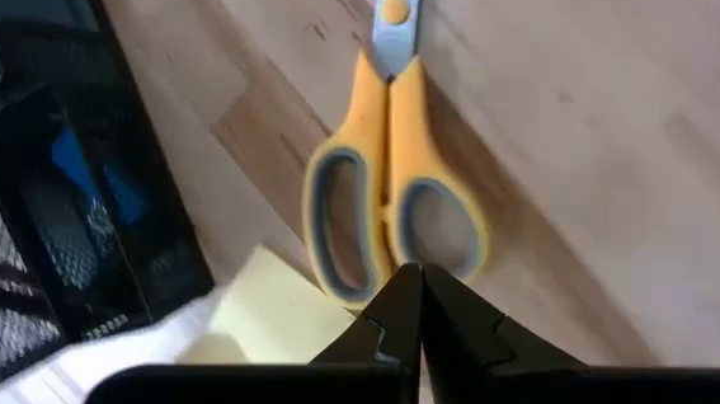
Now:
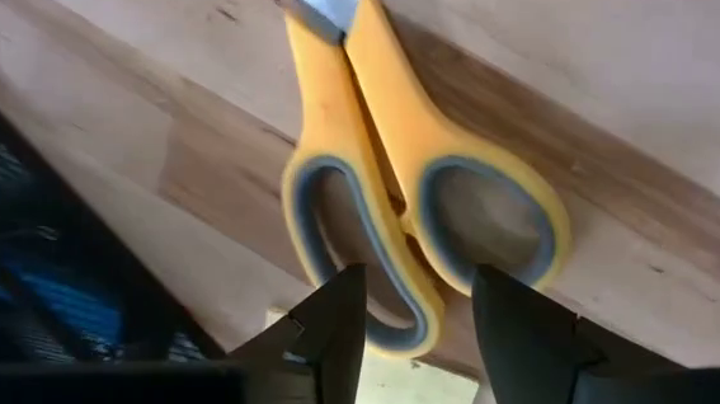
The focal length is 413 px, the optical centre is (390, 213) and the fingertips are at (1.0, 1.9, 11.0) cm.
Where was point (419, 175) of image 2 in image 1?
[407, 185]
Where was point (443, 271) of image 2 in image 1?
[400, 254]
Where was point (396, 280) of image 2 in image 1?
[365, 252]
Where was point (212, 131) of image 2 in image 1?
[273, 102]
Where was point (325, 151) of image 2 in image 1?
[350, 146]
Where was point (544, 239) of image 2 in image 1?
[471, 255]
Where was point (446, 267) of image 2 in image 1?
[403, 252]
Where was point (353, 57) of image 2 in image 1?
[393, 95]
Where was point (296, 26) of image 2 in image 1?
[364, 60]
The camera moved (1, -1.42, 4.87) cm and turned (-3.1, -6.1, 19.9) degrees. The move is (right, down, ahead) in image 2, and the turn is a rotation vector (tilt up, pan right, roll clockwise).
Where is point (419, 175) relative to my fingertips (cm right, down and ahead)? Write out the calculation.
In image 1: (407, 185)
Lens distortion: small
With the camera's turn undone = (407, 185) rotated by (3.1, 6.1, -19.9) degrees = (436, 151)
Shift in y = 151 - 175 = -24 px
Pixels from centre = 151 - 213 = -62 px
Depth = (focal length * move down - pixels from centre * move ahead) / shift = (413 * (-1.42) - (-62) * 4.87) / (-24) = (-586.46 - (-301.94)) / (-24) = -284.52 / (-24) = 11.9 cm
Right of the camera = (x - centre x) * depth / focal length = (419 - 390) * 11.9 / 413 = 0.8 cm
Down from the camera = (y - centre y) * depth / focal length = (175 - 213) * 11.9 / 413 = -1.1 cm
From the fingertips = (right, down, depth) - fingertips = (0.8, -1.1, 11.9) - (1.0, 1.9, 11.0) = (-0.2, -3.0, 0.9) cm
Between the fingers? no
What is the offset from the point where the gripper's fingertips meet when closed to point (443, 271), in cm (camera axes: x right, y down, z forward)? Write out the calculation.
In image 1: (400, 254)
Lens distortion: small
With the camera's turn undone = (400, 254) rotated by (3.1, 6.1, -19.9) degrees = (453, 219)
Shift in y = 219 - 271 = -52 px
Pixels from centre = 219 - 213 = 6 px
Depth = (focal length * move down - pixels from centre * move ahead) / shift = (413 * (-1.42) - 6 * 4.87) / (-52) = (-586.46 - 29.22) / (-52) = -615.68 / (-52) = 11.8 cm
Right of the camera = (x - centre x) * depth / focal length = (443 - 390) * 11.8 / 413 = 1.5 cm
Down from the camera = (y - centre y) * depth / focal length = (271 - 213) * 11.8 / 413 = 1.7 cm
From the fingertips = (right, down, depth) - fingertips = (1.5, 1.7, 11.8) - (1.0, 1.9, 11.0) = (0.5, -0.2, 0.8) cm
Between the fingers? maybe
